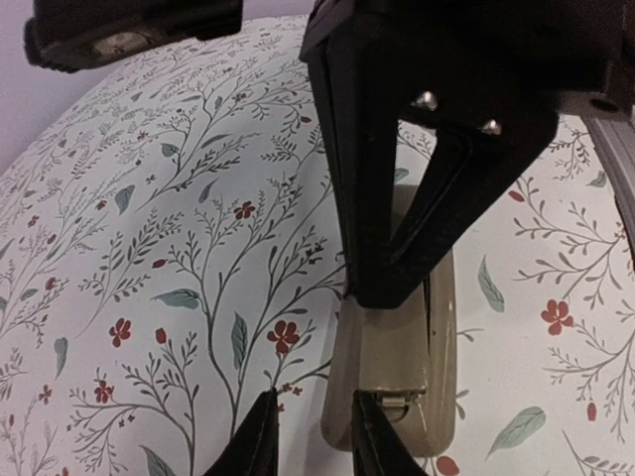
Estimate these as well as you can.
Tell me the distance between the point at (563, 394) and the point at (344, 108). Roughly is fine. Use a full sentence. Taking depth into account, the point at (563, 394) and the point at (344, 108) are 14 cm apart.
What is the distance between the camera and the point at (575, 329)? Roughly is fine. Use a full sentence. The point at (575, 329) has a depth from the camera of 12 cm.
The point at (461, 359) and the point at (498, 81): which is further from the camera? Use a full sentence. Of the point at (461, 359) and the point at (498, 81), the more remote from the camera is the point at (461, 359).
Work out how far the point at (171, 366) is from the point at (461, 359). Roughly is fine. Use a full sentence. The direct distance between the point at (171, 366) and the point at (461, 359) works out to 14 cm.
What's the depth to the point at (344, 108)? Roughly is fine. Use a full sentence. In this image, the depth of the point at (344, 108) is roughly 8 cm.
Please tell me whether the point at (171, 366) or the point at (279, 103) is farther from the camera. Use a full sentence. Between the point at (171, 366) and the point at (279, 103), the more distant from the lens is the point at (279, 103).
What's the depth to the point at (563, 394)? Roughly is fine. Use a full sentence. From the viewpoint of this photo, the point at (563, 394) is 11 cm away.
